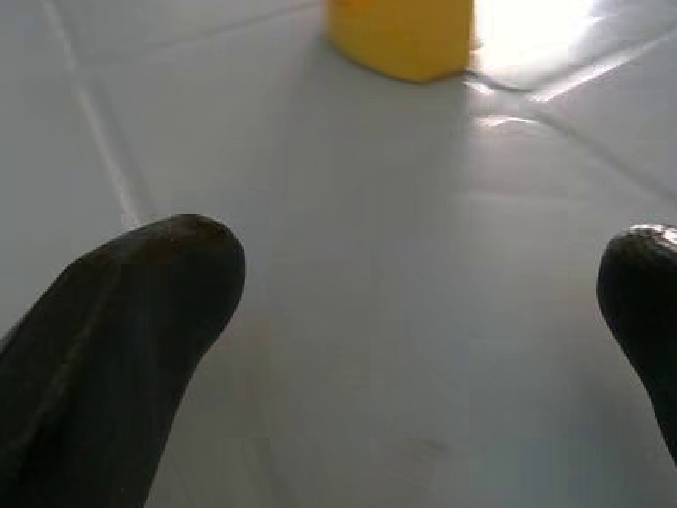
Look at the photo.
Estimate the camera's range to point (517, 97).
Roughly 19.0 centimetres
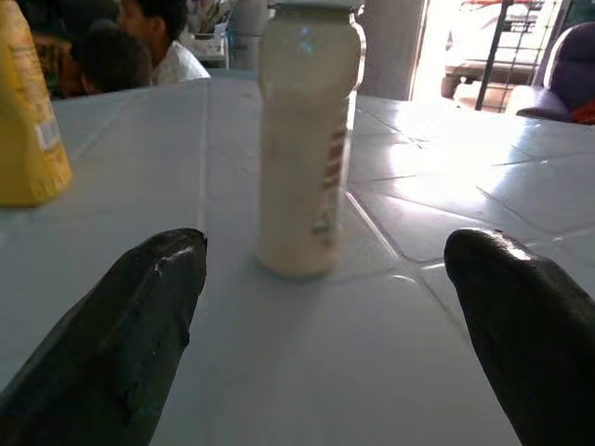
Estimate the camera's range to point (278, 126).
Roughly 16.5 centimetres
